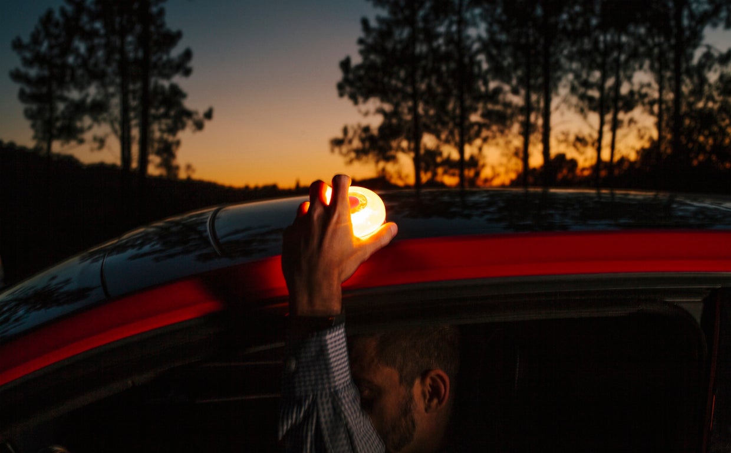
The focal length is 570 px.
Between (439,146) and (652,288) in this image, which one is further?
(439,146)

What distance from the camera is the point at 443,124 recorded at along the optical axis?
27891 mm

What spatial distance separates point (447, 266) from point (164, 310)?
0.57 m

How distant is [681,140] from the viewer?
26.0 metres

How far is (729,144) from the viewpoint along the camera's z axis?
26.8 m

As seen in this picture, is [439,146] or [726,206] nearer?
[726,206]

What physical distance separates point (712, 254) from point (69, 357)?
1.31 metres

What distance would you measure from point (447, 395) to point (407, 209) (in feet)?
1.77

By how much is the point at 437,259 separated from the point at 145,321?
0.59 metres

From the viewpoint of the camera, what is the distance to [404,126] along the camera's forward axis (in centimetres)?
2683

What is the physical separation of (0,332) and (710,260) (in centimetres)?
152

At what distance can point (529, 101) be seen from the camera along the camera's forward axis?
91.0 feet

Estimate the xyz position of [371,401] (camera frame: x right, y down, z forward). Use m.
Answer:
(0.02, 0.45, 1.46)

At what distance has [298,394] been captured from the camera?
1.14m

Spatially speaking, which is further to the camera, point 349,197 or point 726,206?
point 726,206

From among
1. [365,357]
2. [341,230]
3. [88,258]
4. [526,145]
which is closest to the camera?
[341,230]

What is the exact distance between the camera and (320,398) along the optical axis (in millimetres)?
1140

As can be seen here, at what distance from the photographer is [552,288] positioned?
1.19 meters

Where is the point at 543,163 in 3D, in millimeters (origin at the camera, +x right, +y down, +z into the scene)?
(8686, -3087, 27547)

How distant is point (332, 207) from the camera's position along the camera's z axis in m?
1.05

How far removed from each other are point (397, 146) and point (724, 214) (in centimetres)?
2561

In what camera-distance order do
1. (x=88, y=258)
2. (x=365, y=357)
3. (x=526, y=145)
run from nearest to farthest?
(x=365, y=357) < (x=88, y=258) < (x=526, y=145)

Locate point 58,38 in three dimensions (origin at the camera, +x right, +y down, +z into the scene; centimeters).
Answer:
(-1434, -876, 2638)
